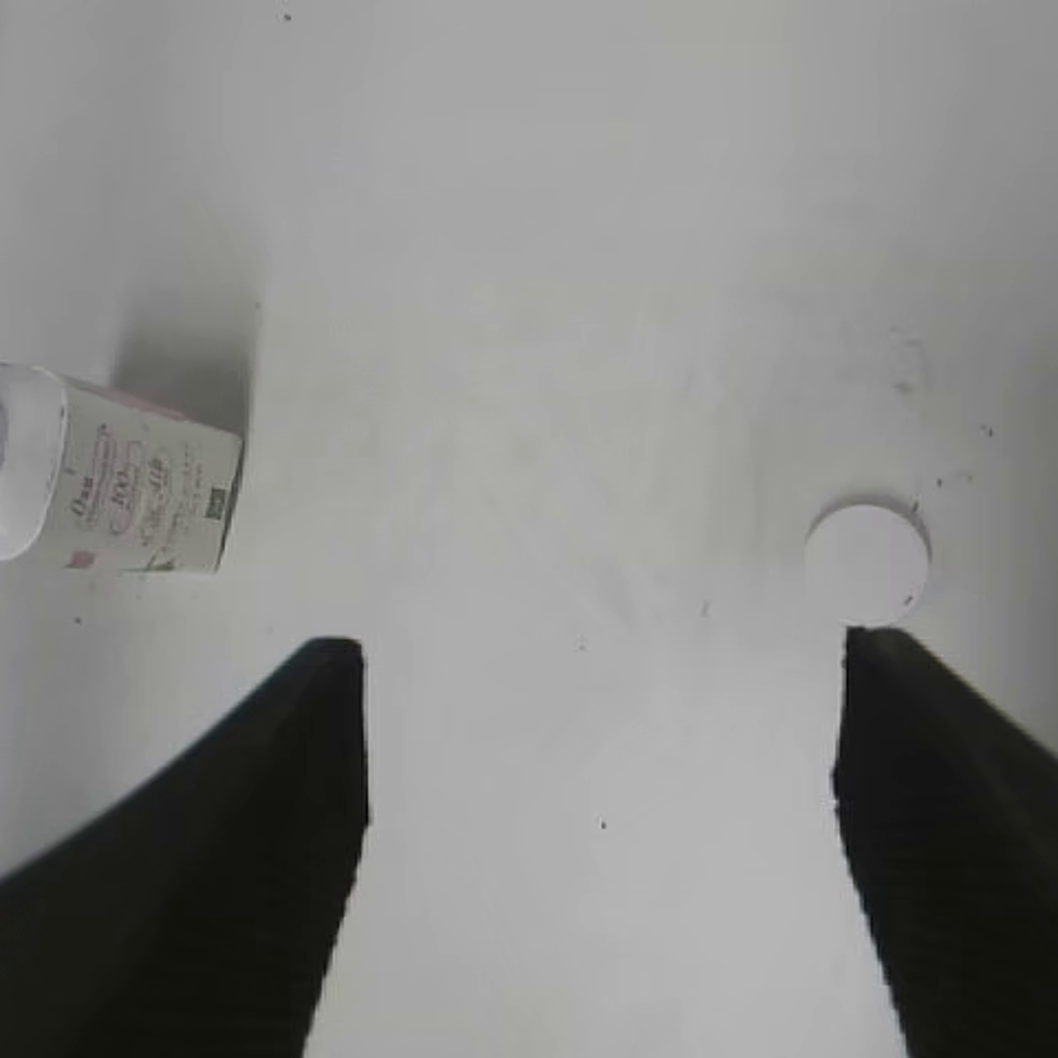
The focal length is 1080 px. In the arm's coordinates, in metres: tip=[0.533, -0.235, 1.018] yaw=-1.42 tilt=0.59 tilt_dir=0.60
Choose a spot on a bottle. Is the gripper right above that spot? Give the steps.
Bottle: pixel (38, 463)
Where the gripper would land: (795, 639)
Error right in the image ~ -0.202 m
Error up in the image ~ 0.052 m
Image right, in the arm's axes = (cos(yaw), sin(yaw)) = (cos(-1.42), sin(-1.42)) = (0.150, -0.989)
Image up, in the arm's axes = (-sin(yaw), cos(yaw)) = (0.989, 0.150)
Move = error right * image right + error up * image up = -0.202 * (0.150, -0.989) + 0.052 * (0.989, 0.150) = (0.021, 0.208) m
Goal = tip + move = (0.533, -0.235) + (0.021, 0.208) = (0.554, -0.027) m
Length of the move = sqrt(0.021**2 + 0.208**2) = 0.209 m
Lined up (within 0.02 m)? 0.209 >= 0.02, so no
